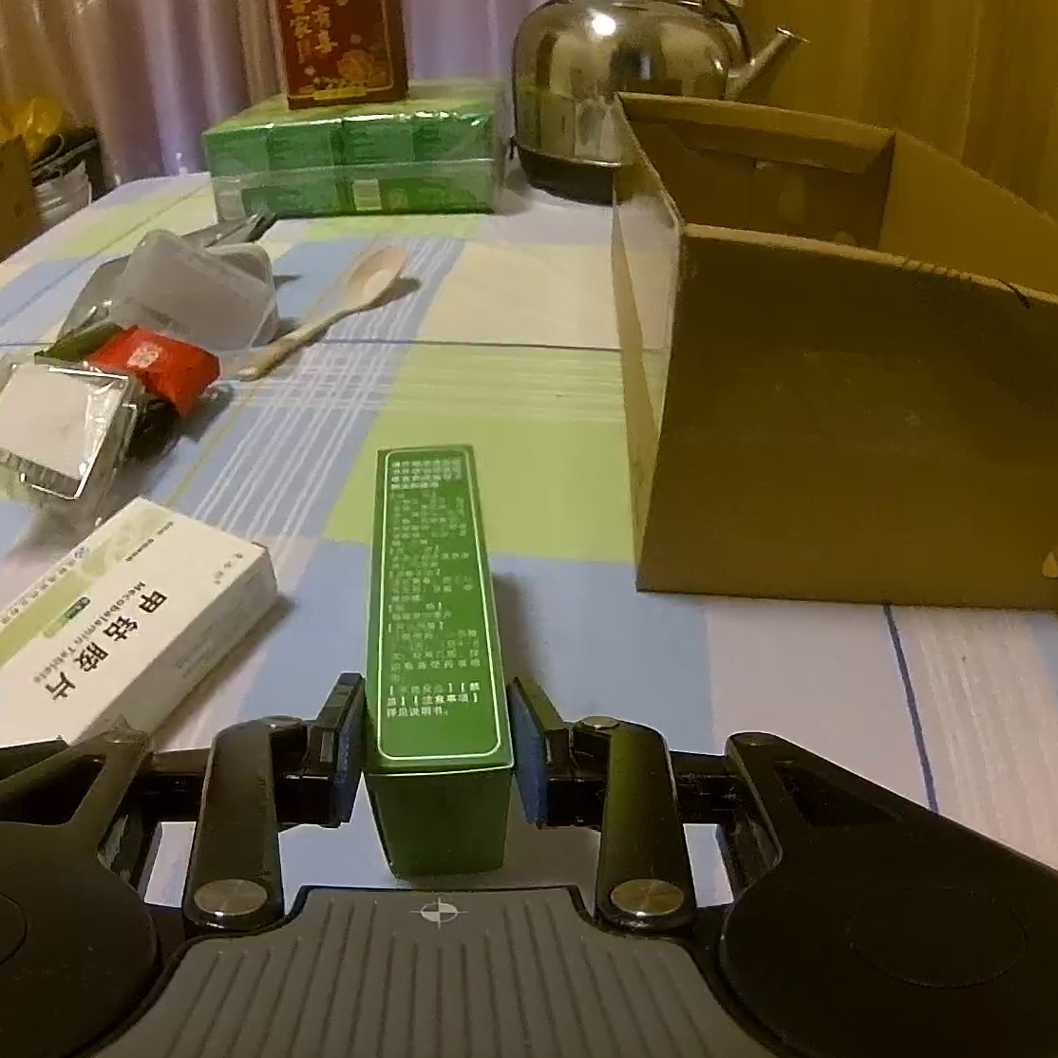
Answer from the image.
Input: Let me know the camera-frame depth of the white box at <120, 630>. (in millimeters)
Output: 205 millimeters
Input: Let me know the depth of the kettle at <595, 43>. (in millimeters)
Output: 516 millimeters
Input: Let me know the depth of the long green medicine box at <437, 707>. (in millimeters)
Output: 128 millimeters
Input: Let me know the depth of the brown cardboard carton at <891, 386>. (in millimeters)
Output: 170 millimeters
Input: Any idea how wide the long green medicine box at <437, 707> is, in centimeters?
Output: 2.6 centimeters
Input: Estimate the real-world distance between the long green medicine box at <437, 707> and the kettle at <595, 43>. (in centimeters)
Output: 61.7 centimeters
